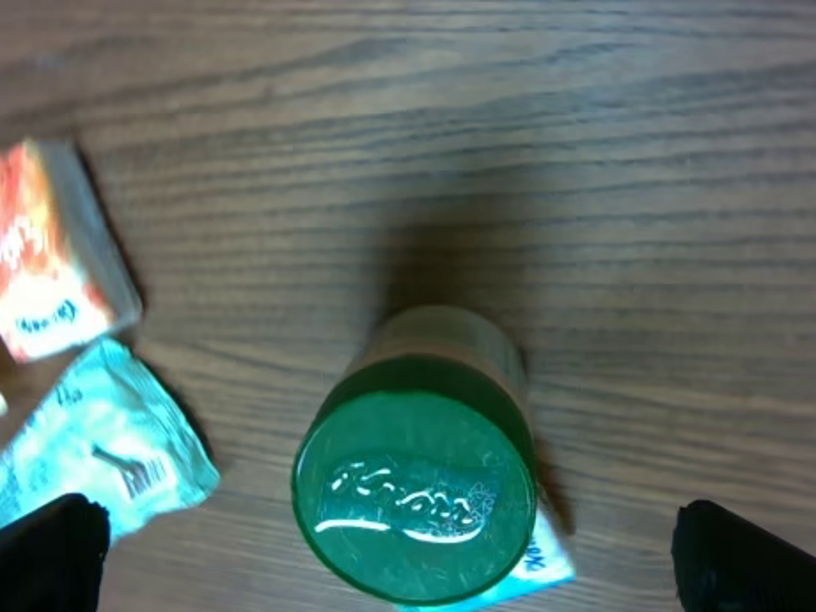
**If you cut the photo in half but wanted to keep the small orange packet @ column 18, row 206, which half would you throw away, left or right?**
right

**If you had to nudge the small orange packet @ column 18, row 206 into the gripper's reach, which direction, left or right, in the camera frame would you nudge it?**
right

